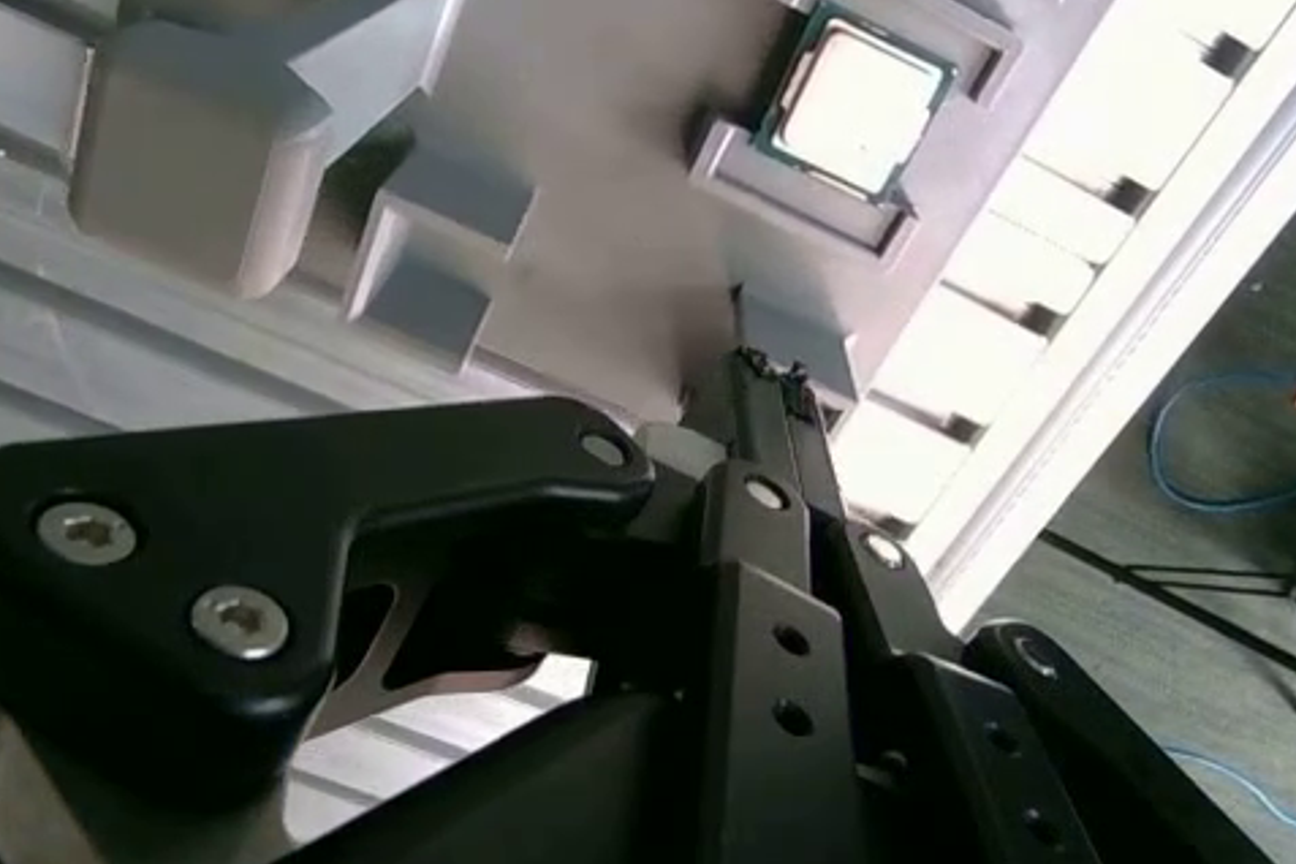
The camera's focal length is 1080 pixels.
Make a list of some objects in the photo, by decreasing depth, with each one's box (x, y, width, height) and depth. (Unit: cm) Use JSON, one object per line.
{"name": "gray plastic block", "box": [690, 117, 226, 149], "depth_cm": 26.8}
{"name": "gray plastic block", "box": [342, 98, 193, 223], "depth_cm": 26.5}
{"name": "computer processor chip", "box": [769, 16, 182, 182], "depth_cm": 25.6}
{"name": "gray plastic block", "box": [68, 22, 263, 274], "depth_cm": 14.0}

